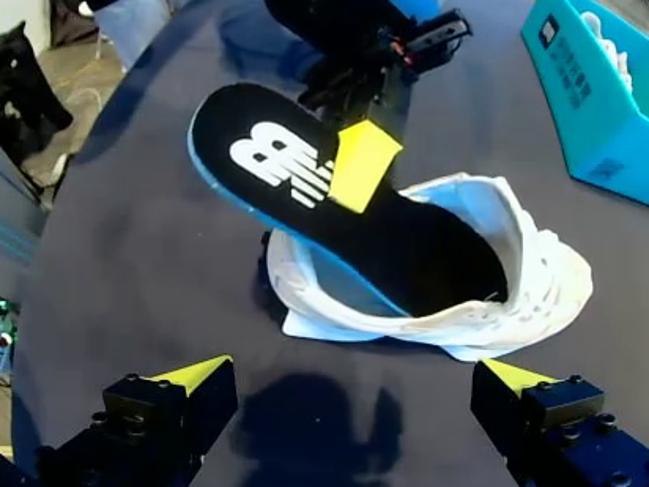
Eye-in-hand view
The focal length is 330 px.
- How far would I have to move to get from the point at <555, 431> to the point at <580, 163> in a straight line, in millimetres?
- Estimated: 400 millimetres.
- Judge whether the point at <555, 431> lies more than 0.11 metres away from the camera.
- no
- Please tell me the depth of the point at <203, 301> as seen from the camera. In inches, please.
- Somewhere near 10.9 inches.
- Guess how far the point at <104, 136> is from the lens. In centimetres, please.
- Looks like 34.7 centimetres.
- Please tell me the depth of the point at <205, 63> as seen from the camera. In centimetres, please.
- It's about 39.2 centimetres away.
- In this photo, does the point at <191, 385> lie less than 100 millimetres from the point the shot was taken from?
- yes
